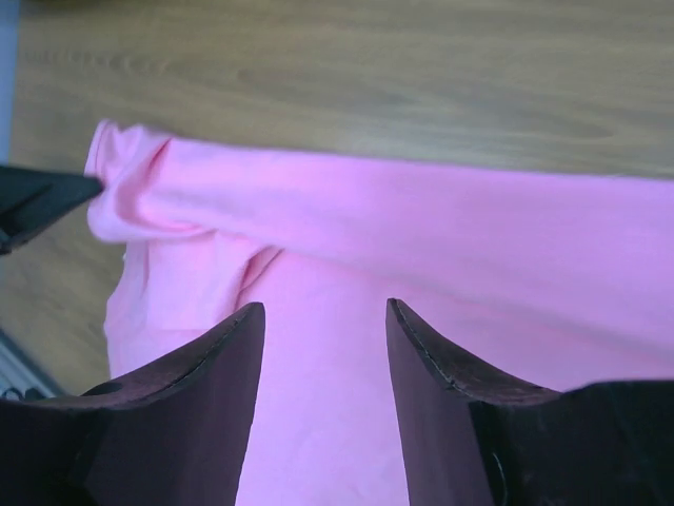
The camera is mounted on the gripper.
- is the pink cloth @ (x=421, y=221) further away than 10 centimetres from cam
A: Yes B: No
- A
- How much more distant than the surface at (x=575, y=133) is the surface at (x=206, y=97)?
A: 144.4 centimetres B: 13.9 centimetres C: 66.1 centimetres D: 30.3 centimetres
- B
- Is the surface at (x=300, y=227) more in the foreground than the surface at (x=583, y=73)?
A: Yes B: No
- B
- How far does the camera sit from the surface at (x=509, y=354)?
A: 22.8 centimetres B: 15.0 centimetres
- A
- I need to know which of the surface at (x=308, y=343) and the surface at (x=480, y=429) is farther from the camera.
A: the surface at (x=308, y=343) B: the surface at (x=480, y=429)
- A
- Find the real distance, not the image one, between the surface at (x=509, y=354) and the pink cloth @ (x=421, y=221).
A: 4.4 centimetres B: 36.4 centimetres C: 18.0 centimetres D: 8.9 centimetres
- D
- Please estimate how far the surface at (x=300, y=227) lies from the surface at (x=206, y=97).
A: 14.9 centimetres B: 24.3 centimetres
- A
